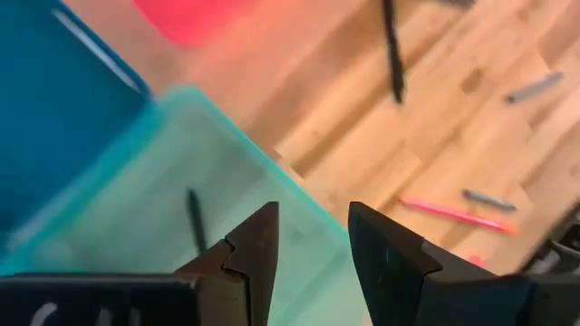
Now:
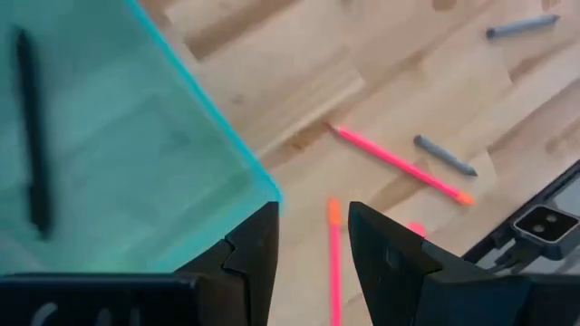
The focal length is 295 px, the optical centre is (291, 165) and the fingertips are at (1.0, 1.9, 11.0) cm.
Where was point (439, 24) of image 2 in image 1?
[470, 102]
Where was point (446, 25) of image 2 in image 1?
[475, 101]
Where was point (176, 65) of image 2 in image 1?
[288, 184]
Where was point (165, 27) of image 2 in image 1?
[278, 160]
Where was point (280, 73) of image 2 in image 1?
[359, 171]
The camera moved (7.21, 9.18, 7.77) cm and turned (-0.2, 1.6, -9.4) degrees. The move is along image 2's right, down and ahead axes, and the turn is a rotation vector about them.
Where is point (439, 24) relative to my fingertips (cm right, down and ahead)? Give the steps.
Same point in image 1: (470, 102)
Lens distortion: small
Corrected for the turn = (470, 102) rotated by (0.2, -1.6, 9.4) degrees = (467, 131)
Disparity in y = 131 - 24 = 107 px
Pixels from centre = 131 - 165 = -34 px
Depth = (focal length * move down - pixels from centre * move ahead) / disparity = (295 * 9.18 - (-34) * 7.77) / 107 = (2708.1 - (-264.18)) / 107 = 2972.28 / 107 = 27.8 cm
Right of the camera ≈ 14.1 cm
Down from the camera ≈ -13.5 cm
Offset = (right, down, depth) - fingertips = (14.1, -13.5, 27.8) - (1.0, 1.9, 11.0) = (13.1, -15.4, 16.8) cm
If I closed now, would that point be between the fingertips? no
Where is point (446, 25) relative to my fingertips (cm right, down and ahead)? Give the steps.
Same point in image 1: (475, 101)
Lens distortion: small
Corrected for the turn = (475, 101) rotated by (0.2, -1.6, 9.4) degrees = (472, 131)
Disparity in y = 131 - 25 = 106 px
Pixels from centre = 131 - 165 = -34 px
Depth = (focal length * move down - pixels from centre * move ahead) / disparity = (295 * 9.18 - (-34) * 7.77) / 106 = (2708.1 - (-264.18)) / 106 = 2972.28 / 106 = 28.0 cm
Right of the camera ≈ 14.9 cm
Down from the camera ≈ -13.5 cm
Offset = (right, down, depth) - fingertips = (14.9, -13.5, 28.0) - (1.0, 1.9, 11.0) = (13.9, -15.4, 17.0) cm
If I closed now, would that point be between the fingertips? no
